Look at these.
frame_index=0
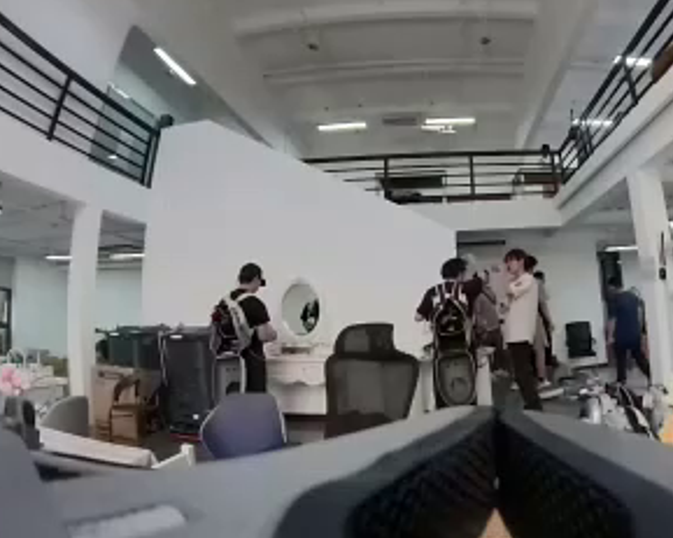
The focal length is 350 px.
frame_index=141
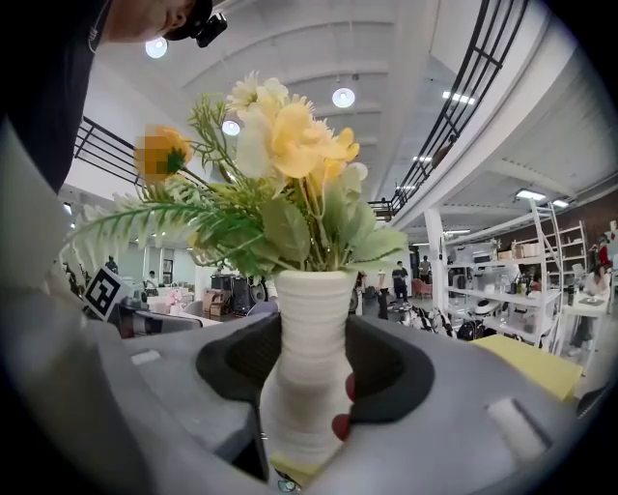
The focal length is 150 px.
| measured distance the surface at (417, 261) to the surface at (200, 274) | 8.08 m |
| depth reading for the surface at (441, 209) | 2.89 m |
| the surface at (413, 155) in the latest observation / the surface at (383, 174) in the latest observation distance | 1.70 m |
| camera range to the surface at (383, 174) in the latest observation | 5.38 m |
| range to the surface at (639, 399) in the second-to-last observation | 1.94 m |
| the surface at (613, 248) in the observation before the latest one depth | 4.91 m |
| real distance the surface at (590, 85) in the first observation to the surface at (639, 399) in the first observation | 6.33 m |
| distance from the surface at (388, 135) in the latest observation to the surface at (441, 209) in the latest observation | 3.14 m |
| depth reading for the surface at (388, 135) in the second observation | 4.01 m |
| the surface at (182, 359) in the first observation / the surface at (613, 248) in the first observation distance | 6.55 m |
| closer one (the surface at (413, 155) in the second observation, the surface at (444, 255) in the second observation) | the surface at (444, 255) in the second observation |
